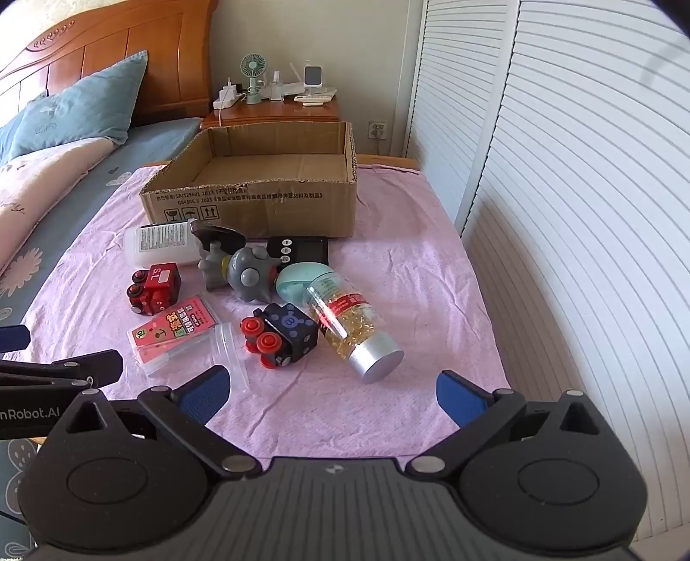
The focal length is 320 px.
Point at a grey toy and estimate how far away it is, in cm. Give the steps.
Position in the image: (248, 271)
Edge pixels: (201, 260), (275, 279)
Size in the image = sqrt((275 - 201)^2 + (279 - 260)^2) = 76 px
Physical size ≈ 7.4 cm
Distance = focal length * physical size / size in the image = 320 * 7.4 / 76 = 31.2 cm
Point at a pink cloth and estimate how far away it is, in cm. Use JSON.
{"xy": [406, 258], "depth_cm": 35.8}
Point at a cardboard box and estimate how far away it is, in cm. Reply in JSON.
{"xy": [286, 184], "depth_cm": 31.5}
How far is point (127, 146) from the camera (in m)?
0.84
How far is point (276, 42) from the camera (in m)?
1.01
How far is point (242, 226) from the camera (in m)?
0.35
